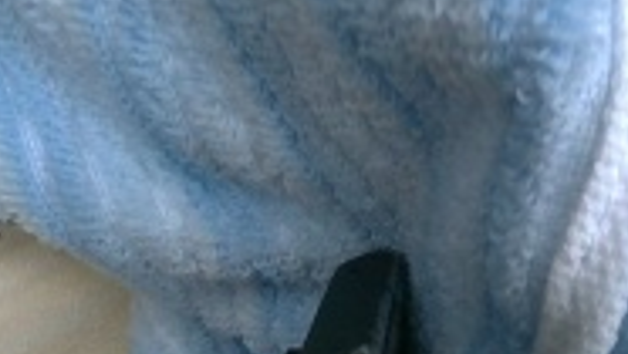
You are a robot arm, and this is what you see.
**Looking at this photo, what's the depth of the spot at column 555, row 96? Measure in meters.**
approx. 0.06 meters

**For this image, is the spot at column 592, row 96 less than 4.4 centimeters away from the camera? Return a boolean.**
false

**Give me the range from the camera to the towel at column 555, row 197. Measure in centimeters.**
approx. 6 centimeters

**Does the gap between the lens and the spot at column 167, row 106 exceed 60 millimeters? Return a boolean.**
true

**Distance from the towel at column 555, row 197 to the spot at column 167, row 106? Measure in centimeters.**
approx. 6 centimeters

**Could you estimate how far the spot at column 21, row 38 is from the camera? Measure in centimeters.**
approx. 10 centimeters

